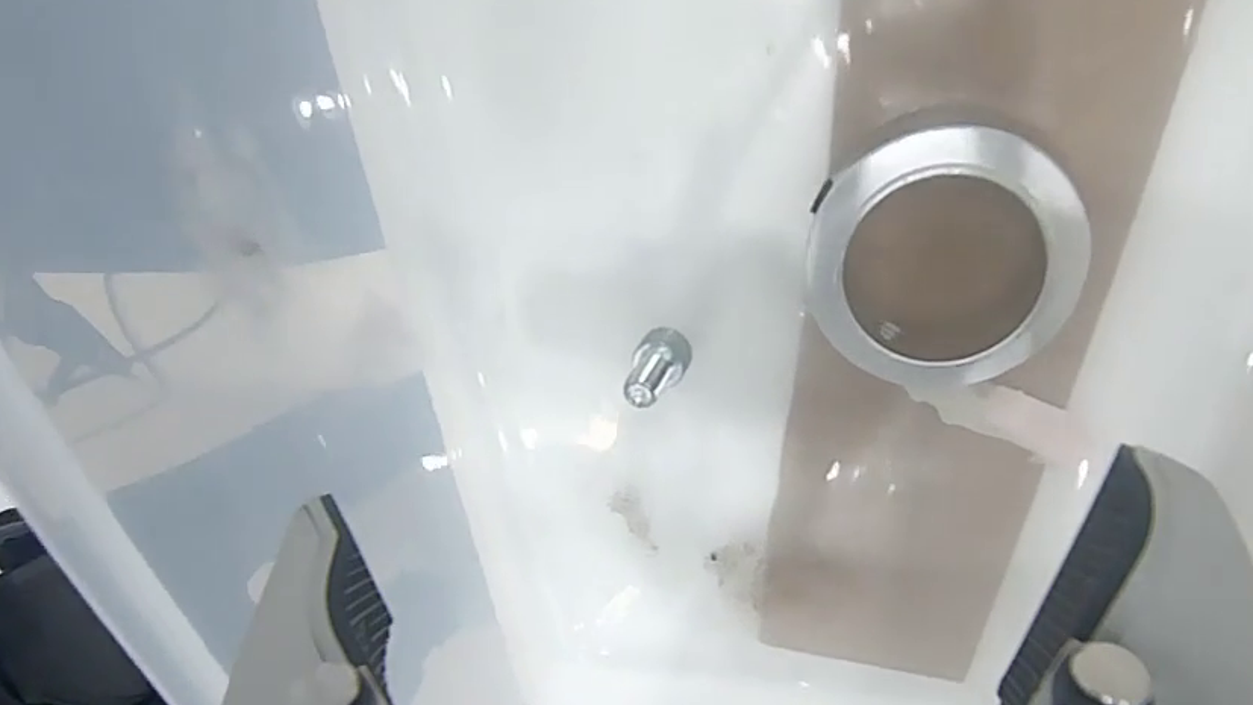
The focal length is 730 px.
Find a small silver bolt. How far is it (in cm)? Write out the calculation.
Pixel: (656, 363)
Opposite edges: (630, 405), (680, 331)
Apparent size = √((680 − 630)² + (405 − 331)²) = 89 px
True size ≈ 2.0 cm
Depth = focal length × true size / apparent size = 730 × 2.0 / 89 = 16.4 cm
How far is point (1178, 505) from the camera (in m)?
0.090
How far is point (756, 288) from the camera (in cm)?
15.8
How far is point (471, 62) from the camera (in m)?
0.140
